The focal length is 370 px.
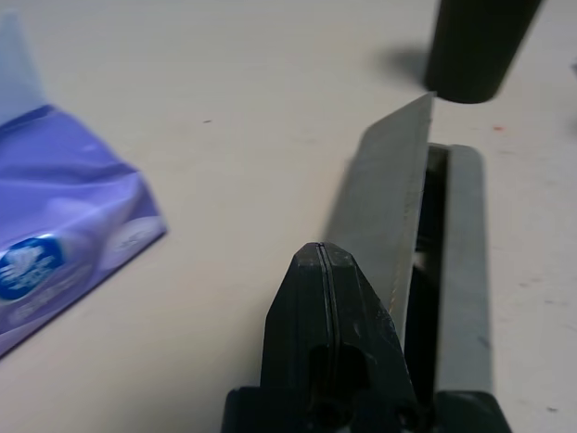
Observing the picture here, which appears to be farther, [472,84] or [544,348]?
[472,84]

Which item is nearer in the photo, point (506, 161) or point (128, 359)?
point (128, 359)

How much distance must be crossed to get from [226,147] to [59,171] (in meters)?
0.117

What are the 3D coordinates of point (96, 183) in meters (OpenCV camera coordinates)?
(-0.083, -0.014, 0.155)

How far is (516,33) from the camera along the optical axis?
0.247 m

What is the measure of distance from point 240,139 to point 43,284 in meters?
0.155

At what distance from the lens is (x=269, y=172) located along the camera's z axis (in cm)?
23.2

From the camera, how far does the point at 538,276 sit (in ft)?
0.562

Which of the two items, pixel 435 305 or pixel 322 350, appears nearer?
pixel 322 350

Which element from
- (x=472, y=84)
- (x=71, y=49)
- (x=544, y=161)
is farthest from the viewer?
(x=71, y=49)

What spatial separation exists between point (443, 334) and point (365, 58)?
290 millimetres

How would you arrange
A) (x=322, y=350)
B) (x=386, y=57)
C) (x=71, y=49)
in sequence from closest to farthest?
(x=322, y=350) → (x=386, y=57) → (x=71, y=49)

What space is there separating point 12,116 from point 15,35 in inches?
1.36

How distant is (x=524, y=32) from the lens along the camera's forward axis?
251 millimetres

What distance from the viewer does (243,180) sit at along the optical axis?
228mm

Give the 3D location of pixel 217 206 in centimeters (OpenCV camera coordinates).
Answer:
(-4.1, -0.6, 21.2)

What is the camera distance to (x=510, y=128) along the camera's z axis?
25.7cm

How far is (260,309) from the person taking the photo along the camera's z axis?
0.165 m

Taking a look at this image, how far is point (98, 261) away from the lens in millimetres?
165

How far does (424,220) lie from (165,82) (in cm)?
26.0

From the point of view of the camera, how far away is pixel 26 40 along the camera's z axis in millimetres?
410

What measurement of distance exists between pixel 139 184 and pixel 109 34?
342mm

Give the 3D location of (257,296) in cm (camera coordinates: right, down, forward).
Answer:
(-1.4, 3.7, 17.0)
